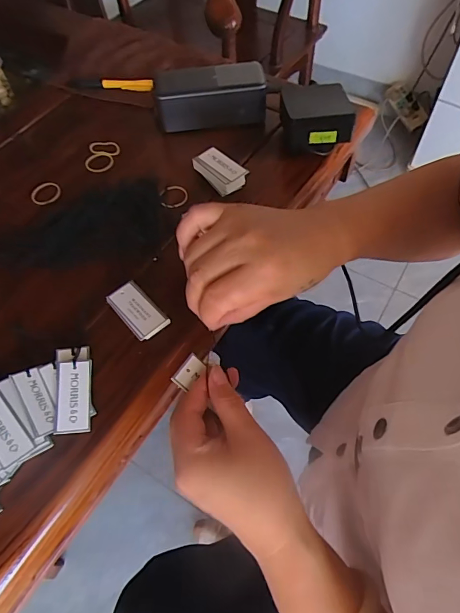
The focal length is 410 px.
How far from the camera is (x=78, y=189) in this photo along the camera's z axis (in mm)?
462

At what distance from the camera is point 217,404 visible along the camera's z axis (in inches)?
10.69

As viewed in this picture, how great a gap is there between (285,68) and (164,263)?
989 mm

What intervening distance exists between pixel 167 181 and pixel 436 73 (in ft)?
4.52

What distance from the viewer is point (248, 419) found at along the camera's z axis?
26.4 cm

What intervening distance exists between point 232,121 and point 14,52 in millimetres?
470

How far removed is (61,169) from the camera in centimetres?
48.3

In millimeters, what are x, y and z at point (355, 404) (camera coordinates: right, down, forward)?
(116, 90, 373)

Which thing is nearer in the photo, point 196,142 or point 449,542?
point 449,542

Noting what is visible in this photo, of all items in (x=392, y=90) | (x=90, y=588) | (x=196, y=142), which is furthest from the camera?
(x=392, y=90)

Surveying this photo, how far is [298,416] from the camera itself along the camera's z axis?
2.122 feet

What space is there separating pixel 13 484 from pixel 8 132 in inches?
18.18

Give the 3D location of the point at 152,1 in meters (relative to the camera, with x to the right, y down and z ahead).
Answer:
(-0.241, -0.956, 1.272)

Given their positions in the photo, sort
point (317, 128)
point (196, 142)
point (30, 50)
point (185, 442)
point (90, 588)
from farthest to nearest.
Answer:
1. point (90, 588)
2. point (30, 50)
3. point (196, 142)
4. point (317, 128)
5. point (185, 442)

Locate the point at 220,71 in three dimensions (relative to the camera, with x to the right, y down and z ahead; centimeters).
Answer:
(-1.1, -27.4, 47.3)

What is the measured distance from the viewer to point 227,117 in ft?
1.62

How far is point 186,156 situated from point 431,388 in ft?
1.23

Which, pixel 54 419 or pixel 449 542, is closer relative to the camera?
pixel 449 542

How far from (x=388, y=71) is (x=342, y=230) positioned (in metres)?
1.74

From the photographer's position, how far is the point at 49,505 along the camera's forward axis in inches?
11.50

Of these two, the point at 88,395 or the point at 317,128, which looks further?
the point at 317,128

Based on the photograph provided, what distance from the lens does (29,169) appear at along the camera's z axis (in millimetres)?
482

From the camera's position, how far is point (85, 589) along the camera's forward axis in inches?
33.58
